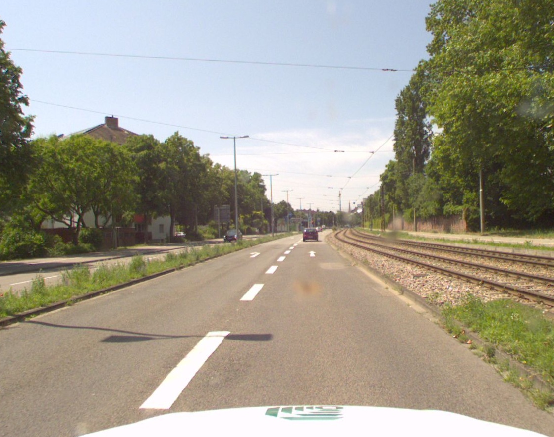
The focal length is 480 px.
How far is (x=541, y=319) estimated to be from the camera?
582cm

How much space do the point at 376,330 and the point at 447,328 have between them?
1019 mm

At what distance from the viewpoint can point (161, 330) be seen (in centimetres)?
737

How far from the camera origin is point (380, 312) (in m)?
8.25

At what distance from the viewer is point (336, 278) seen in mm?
14394

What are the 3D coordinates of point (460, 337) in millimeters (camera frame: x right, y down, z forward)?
(2431, 1552, 6209)

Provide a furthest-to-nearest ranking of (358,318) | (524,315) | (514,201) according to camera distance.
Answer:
(514,201), (358,318), (524,315)

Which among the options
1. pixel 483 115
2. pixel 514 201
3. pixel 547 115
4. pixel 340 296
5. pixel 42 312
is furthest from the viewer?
pixel 514 201

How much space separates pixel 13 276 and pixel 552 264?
20.4 metres

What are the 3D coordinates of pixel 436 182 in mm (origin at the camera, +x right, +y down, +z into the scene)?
(17361, -3855, 51376)

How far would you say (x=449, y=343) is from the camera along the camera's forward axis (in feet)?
19.8

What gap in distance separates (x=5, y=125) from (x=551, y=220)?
41364 mm

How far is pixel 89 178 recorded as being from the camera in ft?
116

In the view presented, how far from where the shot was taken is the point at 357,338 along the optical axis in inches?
254

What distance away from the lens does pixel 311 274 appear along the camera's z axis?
1537cm

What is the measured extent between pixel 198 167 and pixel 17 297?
5599 centimetres

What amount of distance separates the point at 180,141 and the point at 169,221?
58.0ft

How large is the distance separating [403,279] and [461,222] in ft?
116

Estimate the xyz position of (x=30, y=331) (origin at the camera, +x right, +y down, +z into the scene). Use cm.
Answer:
(-379, 173, 757)

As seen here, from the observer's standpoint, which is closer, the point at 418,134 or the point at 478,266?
the point at 478,266

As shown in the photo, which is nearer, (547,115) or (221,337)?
(221,337)

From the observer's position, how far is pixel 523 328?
5692mm

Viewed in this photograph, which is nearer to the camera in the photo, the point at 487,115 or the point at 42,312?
the point at 42,312
